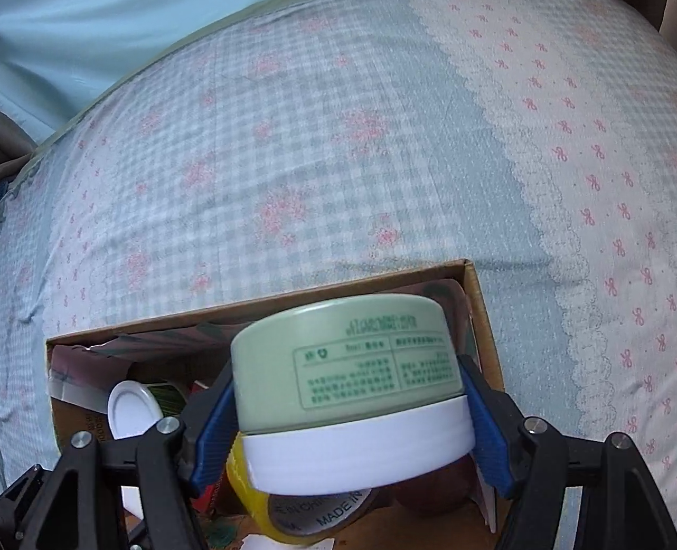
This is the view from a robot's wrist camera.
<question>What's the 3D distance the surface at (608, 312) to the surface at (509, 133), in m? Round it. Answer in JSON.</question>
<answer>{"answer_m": 0.16}</answer>
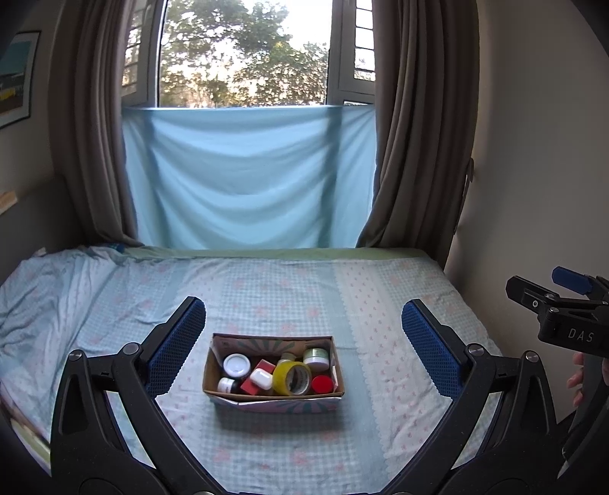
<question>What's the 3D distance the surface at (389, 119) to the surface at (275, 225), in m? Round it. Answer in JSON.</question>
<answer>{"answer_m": 0.73}</answer>
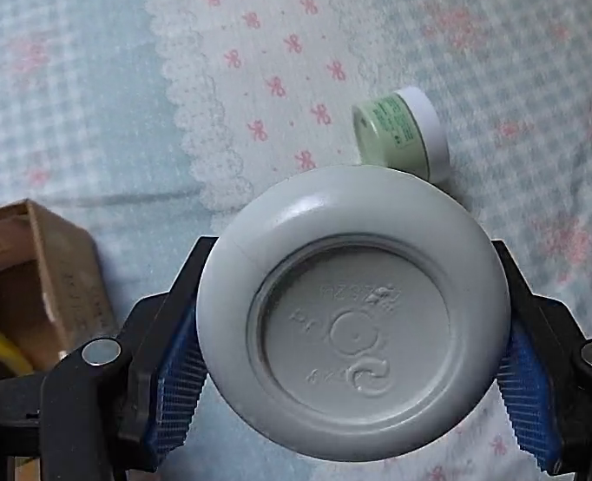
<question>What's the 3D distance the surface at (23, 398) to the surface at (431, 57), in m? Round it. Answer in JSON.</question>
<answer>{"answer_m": 0.39}</answer>
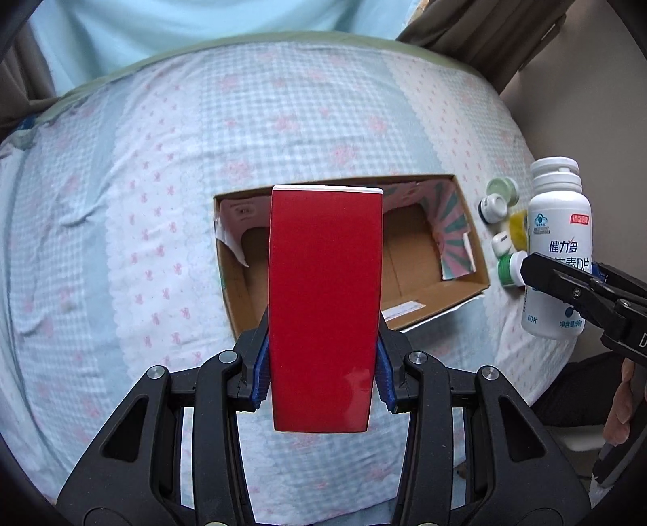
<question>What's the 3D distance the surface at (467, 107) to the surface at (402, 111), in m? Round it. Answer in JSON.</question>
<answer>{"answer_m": 0.25}</answer>
